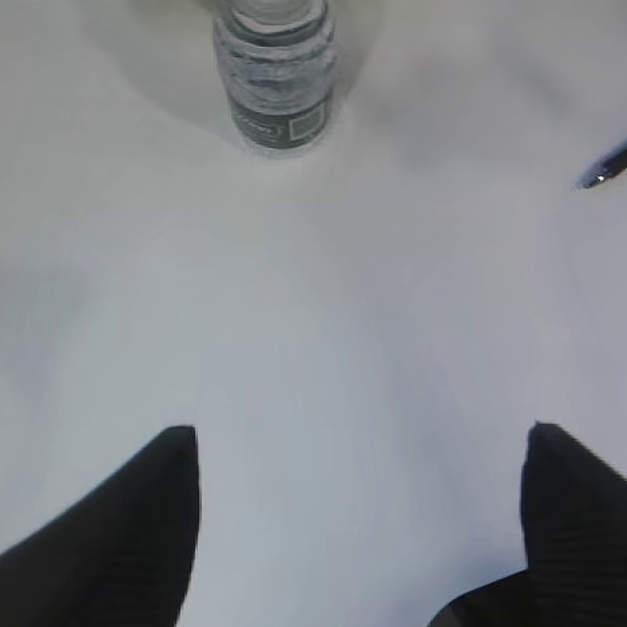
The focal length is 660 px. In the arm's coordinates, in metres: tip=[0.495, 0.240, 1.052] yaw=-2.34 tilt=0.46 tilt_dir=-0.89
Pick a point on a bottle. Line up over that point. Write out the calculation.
Bottle: pixel (274, 46)
Where the gripper would land: (324, 394)
Offset right in the image ≈ -0.027 m
Offset up in the image ≈ 0.150 m
Image right, in the arm's axes = (cos(yaw), sin(yaw)) = (cos(-2.34), sin(-2.34)) = (-0.696, -0.718)
Image up, in the arm's axes = (-sin(yaw), cos(yaw)) = (0.718, -0.696)
Move = offset right · image right + offset up · image up = -0.027 · (-0.696, -0.718) + 0.150 · (0.718, -0.696) = (0.126, -0.085) m
New position = tip + move = (0.495, 0.240) + (0.126, -0.085) = (0.621, 0.155) m
Distance to move = √(0.126² + (-0.085)²) = 0.152 m
Lined up before moving (within 0.02 m)? 0.152 ≥ 0.02, so no
